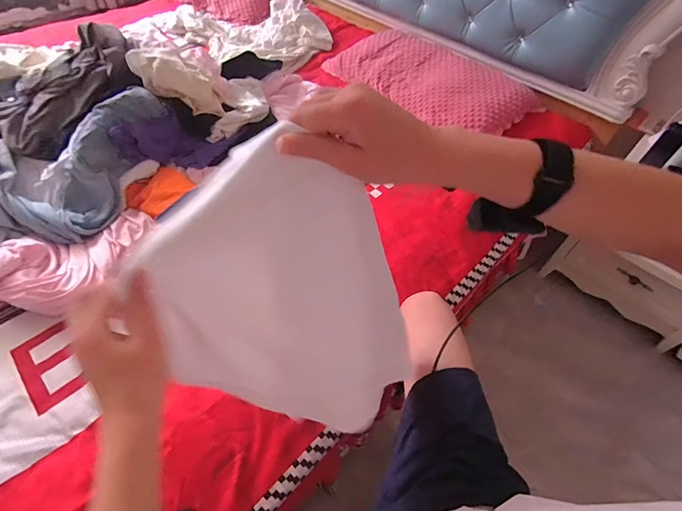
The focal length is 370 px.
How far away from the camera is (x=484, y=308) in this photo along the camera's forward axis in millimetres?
1244

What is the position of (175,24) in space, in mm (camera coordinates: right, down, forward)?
(-675, -946, 1519)

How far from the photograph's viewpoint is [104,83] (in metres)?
0.938

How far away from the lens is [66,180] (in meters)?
0.856

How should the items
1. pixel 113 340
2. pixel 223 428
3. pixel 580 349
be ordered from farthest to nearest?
pixel 580 349
pixel 223 428
pixel 113 340

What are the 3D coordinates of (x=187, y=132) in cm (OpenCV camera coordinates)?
(-42.5, -34.1, 102.8)

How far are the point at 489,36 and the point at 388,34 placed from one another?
369mm

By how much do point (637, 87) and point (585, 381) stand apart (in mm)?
883

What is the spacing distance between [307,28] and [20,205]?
1.171 m

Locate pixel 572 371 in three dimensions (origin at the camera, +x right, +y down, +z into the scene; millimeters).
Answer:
(723, 363, 1159)

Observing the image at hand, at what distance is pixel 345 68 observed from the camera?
137.9cm

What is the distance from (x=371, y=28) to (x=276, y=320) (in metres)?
1.597

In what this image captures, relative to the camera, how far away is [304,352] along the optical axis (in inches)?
15.23

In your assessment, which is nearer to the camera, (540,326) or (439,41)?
(540,326)

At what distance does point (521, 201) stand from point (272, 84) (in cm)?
112.6

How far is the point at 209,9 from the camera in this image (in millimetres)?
1645

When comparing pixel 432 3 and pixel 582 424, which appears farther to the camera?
pixel 432 3

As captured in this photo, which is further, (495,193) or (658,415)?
(658,415)

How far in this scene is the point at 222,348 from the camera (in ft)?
1.268

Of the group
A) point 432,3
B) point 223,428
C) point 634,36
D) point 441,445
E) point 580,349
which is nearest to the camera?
point 441,445

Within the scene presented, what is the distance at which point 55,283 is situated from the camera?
736 millimetres

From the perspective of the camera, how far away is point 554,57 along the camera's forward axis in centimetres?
117.2

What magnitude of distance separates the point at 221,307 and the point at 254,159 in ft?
0.505
